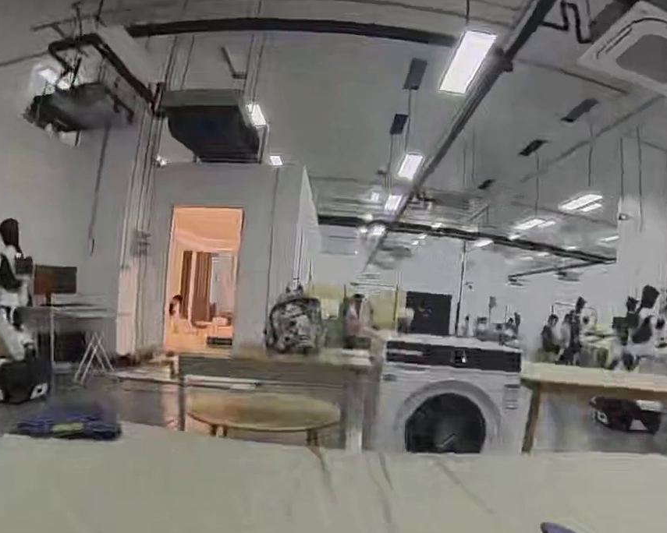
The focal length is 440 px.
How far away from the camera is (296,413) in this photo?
2001 millimetres

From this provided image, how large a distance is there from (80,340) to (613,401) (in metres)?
6.329

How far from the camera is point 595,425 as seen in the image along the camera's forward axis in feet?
13.691

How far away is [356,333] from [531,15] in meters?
3.264

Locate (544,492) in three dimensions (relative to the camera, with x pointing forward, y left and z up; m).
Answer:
(0.842, -0.488, -0.495)

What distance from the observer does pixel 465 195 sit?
30.078 feet

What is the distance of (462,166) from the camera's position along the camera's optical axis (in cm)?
922.5

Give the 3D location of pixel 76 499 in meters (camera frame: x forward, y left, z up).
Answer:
(0.621, 0.463, -0.381)

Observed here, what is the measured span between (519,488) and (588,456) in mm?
450

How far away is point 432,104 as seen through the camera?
27.996 feet

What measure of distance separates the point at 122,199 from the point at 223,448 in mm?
5919

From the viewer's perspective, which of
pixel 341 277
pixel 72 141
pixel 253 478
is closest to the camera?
pixel 253 478

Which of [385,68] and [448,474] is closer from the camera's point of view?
[448,474]

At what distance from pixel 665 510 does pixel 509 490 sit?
387 millimetres

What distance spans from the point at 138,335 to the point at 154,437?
6.001 m

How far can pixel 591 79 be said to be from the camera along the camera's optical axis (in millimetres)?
6407

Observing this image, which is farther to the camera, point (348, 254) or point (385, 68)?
point (348, 254)

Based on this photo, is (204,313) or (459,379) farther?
(204,313)

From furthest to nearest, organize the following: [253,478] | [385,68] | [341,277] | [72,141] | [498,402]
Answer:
[341,277] > [385,68] > [72,141] > [498,402] > [253,478]

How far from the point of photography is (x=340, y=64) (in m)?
7.604

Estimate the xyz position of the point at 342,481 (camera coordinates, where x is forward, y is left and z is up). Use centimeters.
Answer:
(87.6, -1.6, -45.9)

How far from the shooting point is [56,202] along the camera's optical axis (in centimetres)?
543.4

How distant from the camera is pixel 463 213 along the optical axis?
9.125 metres
